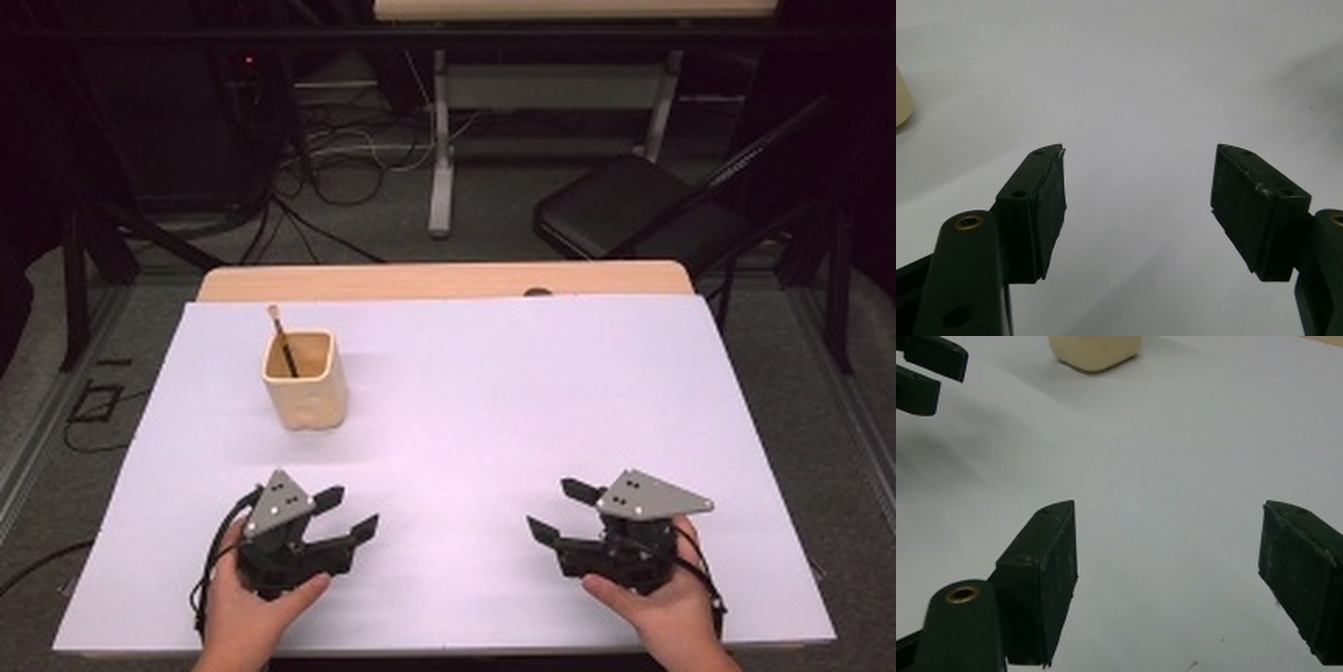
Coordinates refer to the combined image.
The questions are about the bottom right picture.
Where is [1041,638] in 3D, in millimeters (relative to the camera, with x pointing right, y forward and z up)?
(-16, 73, -27)

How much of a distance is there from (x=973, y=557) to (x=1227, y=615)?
0.477 ft

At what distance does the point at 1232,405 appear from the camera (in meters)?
0.306

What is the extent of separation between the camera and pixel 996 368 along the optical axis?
40.0cm

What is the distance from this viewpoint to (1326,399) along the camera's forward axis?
0.985ft

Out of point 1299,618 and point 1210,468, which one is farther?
point 1210,468

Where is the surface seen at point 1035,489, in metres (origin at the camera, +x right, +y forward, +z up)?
(-0.057, 0.251, 0.010)

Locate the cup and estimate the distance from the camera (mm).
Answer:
(1093, 337), 339 mm

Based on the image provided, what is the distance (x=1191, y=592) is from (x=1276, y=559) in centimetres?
9.9

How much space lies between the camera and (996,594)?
7.1 cm

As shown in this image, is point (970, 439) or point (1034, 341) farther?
point (1034, 341)

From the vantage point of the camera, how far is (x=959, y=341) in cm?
46.8

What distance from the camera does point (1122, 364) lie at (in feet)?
1.253

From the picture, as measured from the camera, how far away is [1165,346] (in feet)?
1.332

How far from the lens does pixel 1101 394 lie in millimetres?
339

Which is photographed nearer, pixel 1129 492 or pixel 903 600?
pixel 903 600

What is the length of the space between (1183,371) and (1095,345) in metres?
0.092

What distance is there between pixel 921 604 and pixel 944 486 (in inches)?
3.82
